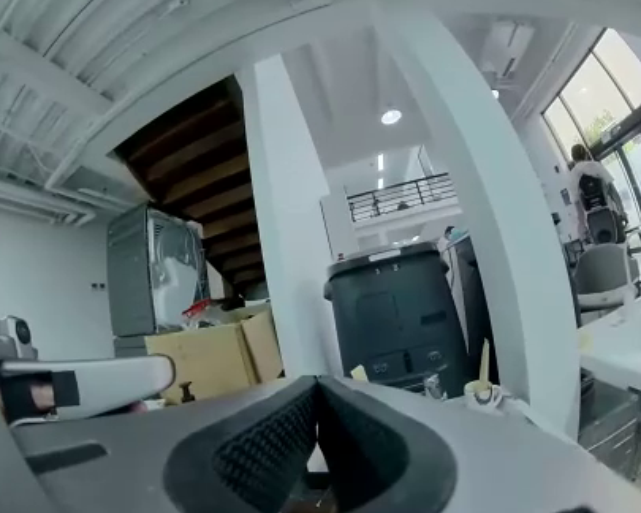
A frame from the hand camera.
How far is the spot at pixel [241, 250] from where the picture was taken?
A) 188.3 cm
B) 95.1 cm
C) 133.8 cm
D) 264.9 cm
D
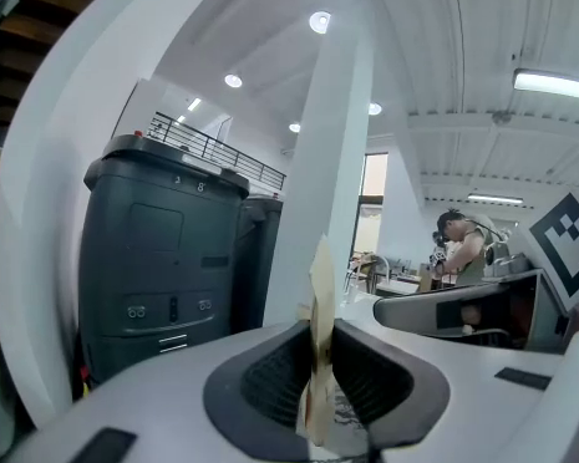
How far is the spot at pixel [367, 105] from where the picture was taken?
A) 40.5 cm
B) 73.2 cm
B
